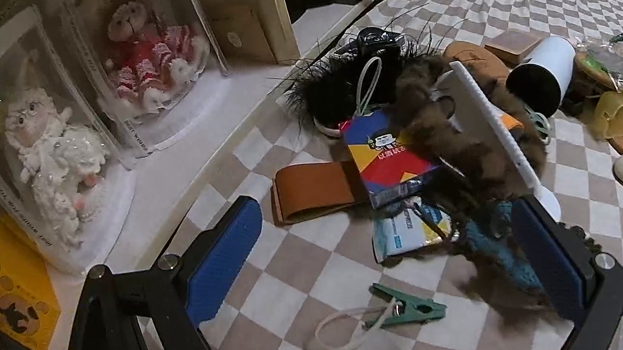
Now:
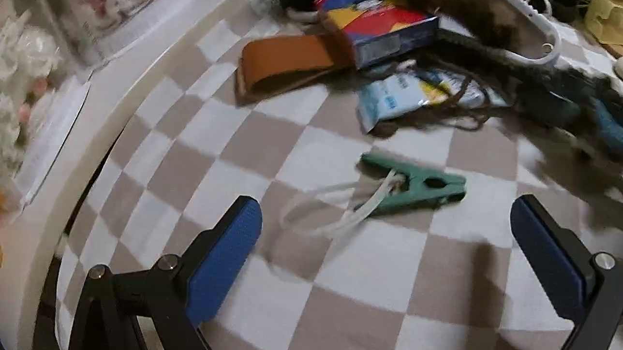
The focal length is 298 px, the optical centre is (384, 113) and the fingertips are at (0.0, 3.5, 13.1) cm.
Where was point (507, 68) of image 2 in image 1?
[490, 214]
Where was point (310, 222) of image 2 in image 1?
[334, 329]
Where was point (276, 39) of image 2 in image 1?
[306, 166]
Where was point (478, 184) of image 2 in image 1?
[458, 306]
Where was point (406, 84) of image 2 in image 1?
[411, 224]
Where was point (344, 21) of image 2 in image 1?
[362, 163]
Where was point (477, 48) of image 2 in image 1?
[471, 190]
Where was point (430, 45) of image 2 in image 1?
[434, 184]
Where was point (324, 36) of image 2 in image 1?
[346, 164]
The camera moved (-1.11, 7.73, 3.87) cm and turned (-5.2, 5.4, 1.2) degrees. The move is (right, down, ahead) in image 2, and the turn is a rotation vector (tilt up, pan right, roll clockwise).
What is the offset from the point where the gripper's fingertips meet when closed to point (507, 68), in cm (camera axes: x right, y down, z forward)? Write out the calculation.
Match in image 1: (490, 214)
Lens distortion: too large to triangulate
Depth ~ 17.1 cm
Right of the camera ~ 7.6 cm
Down from the camera ~ -2.8 cm
Offset = (right, down, depth) - fingertips = (7.6, -2.8, 17.1) - (0.0, 3.5, 13.1) = (7.6, -6.3, 4.0) cm
Between the fingers? no
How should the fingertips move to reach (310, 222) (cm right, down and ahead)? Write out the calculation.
Match in image 1: (334, 329)
Lens distortion: too large to triangulate
Depth ~ 12.6 cm
Right of the camera ~ -3.4 cm
Down from the camera ~ 4.9 cm
Offset = (right, down, depth) - fingertips = (-3.4, 4.9, 12.6) - (0.0, 3.5, 13.1) = (-3.4, 1.4, -0.5) cm
Between the fingers? maybe
